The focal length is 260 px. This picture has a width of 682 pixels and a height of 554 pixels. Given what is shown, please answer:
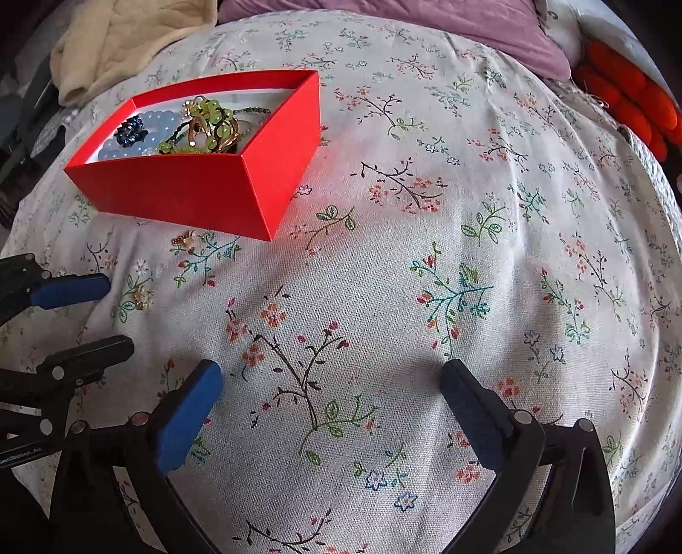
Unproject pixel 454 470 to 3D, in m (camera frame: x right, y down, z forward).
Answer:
(0.051, 0.077, 0.082)

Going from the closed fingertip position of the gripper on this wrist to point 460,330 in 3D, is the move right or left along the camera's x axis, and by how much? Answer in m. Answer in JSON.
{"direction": "right", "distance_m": 0.056}

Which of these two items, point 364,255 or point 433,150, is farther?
point 433,150

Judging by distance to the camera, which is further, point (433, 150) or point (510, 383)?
point (433, 150)

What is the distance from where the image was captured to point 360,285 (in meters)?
0.115

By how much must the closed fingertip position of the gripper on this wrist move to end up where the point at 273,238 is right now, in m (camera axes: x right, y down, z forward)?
(-0.032, -0.062, 0.001)

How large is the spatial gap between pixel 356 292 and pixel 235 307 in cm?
5.5

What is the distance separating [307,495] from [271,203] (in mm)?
131

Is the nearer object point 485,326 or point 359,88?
point 485,326

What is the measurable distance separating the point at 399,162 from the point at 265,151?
0.093 meters

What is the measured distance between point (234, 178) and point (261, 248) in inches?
1.68

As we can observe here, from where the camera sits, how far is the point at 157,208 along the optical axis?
125mm

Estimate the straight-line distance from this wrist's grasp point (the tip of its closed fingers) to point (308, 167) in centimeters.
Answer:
11.5

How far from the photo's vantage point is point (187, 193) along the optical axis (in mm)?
107

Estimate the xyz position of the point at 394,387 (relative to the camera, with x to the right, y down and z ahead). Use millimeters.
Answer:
(25, 41, 100)

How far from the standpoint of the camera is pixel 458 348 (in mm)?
104

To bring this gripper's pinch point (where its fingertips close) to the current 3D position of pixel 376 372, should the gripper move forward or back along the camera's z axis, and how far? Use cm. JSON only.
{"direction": "back", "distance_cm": 2.7}

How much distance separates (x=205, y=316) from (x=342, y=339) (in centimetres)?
6.5

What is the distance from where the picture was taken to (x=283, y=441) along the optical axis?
0.091 meters

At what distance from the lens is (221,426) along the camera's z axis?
93 millimetres

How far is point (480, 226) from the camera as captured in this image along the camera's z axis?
0.415 feet

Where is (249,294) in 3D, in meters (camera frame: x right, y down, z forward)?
(-0.038, 0.003, 0.116)

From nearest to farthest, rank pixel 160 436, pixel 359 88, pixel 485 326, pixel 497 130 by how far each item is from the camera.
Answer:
pixel 160 436
pixel 485 326
pixel 497 130
pixel 359 88

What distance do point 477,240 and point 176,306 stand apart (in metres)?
0.160

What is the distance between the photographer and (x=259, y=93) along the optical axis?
12.9 cm

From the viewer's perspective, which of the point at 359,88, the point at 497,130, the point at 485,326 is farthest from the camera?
the point at 359,88

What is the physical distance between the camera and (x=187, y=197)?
0.360ft
